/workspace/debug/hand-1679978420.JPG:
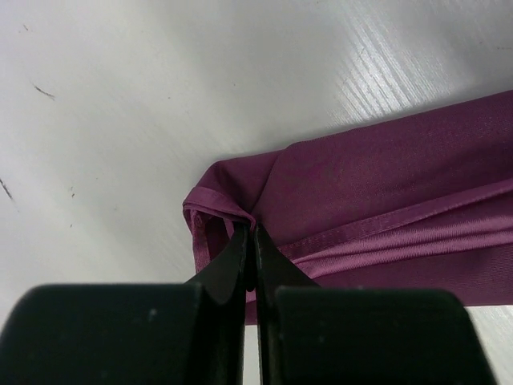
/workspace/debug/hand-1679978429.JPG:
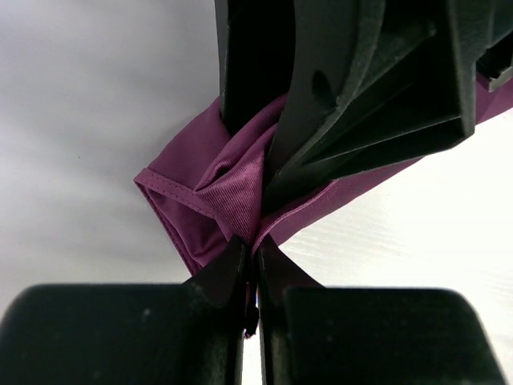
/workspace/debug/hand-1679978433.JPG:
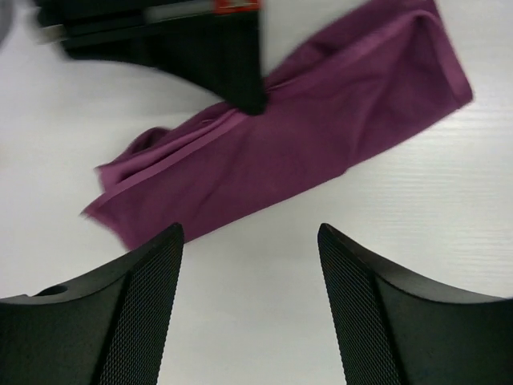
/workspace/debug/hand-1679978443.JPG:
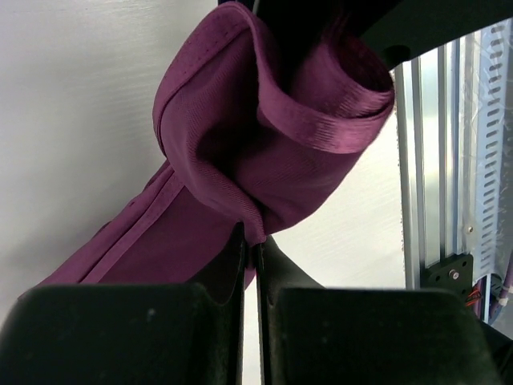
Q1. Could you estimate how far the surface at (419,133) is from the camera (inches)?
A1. I'd say 11.4 inches.

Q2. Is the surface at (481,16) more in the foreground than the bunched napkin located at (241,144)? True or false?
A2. True

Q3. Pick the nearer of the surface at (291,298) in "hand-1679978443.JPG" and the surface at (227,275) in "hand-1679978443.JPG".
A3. The surface at (291,298) in "hand-1679978443.JPG" is nearer the lens.

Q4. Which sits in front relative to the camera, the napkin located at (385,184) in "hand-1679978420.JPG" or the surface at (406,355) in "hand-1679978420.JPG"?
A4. I'd say the surface at (406,355) in "hand-1679978420.JPG".

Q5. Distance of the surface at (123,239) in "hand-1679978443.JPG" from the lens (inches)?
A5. The depth is 7.4 inches.

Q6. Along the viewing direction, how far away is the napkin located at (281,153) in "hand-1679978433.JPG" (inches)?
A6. 8.5 inches from the camera.

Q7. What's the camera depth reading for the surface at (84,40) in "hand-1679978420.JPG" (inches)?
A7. Somewhere near 5.5 inches.

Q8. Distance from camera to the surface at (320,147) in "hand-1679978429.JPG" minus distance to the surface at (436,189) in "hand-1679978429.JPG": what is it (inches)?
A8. That's about -4.5 inches.

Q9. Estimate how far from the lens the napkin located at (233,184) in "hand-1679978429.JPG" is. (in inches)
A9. Somewhere near 4.3 inches.

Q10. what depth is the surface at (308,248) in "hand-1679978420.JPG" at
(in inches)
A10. The camera is 6.1 inches from the surface at (308,248) in "hand-1679978420.JPG".

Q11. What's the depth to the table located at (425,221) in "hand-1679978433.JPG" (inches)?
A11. 8.4 inches.

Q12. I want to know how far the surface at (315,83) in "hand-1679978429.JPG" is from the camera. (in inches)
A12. Looks like 2.7 inches.

